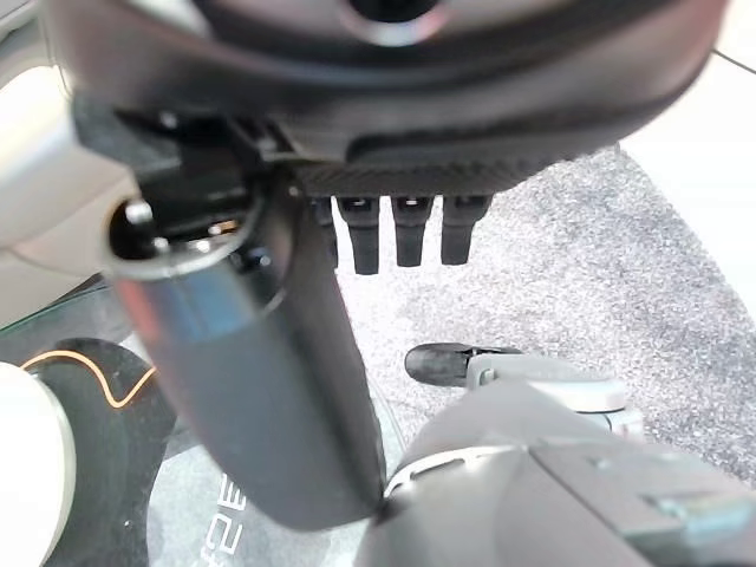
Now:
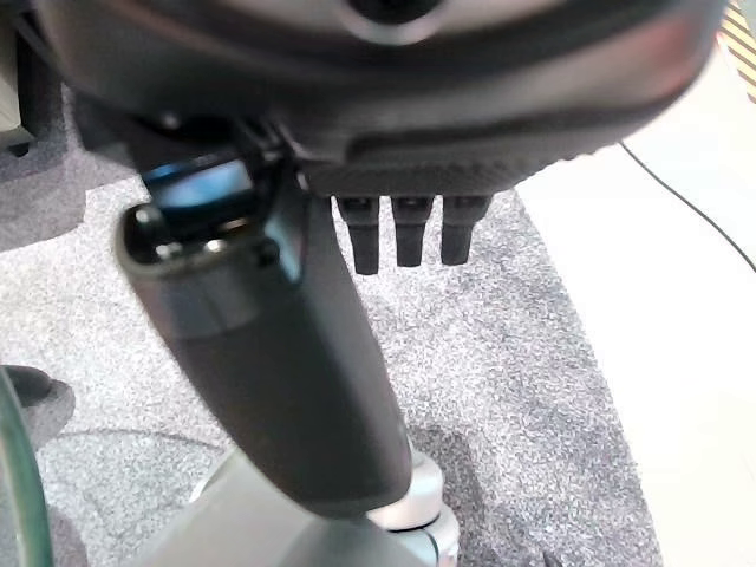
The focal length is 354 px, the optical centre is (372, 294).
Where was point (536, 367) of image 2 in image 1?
[660, 294]
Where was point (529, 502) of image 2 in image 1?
[673, 413]
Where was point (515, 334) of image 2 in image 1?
[633, 268]
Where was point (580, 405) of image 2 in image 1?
[712, 320]
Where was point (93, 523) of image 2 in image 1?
hidden
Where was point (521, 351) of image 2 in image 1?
[642, 282]
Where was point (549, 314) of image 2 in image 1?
[665, 241]
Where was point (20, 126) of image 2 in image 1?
hidden
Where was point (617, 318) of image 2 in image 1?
[741, 229]
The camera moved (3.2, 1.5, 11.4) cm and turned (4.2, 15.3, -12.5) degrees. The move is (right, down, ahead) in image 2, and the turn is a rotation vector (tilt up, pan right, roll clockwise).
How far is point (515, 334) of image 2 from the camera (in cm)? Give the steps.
In image 1: (633, 268)
Lens distortion: small
Without the rotation = (633, 268) rotated by (-4.2, -15.3, 12.5) degrees = (507, 336)
Shift in x = 507 - 515 = -8 px, too small to triangulate
Depth by eye ~ 48.4 cm
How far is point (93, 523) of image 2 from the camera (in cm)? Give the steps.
In image 1: hidden, so can't triangulate
Depth by eye ~ 40.4 cm
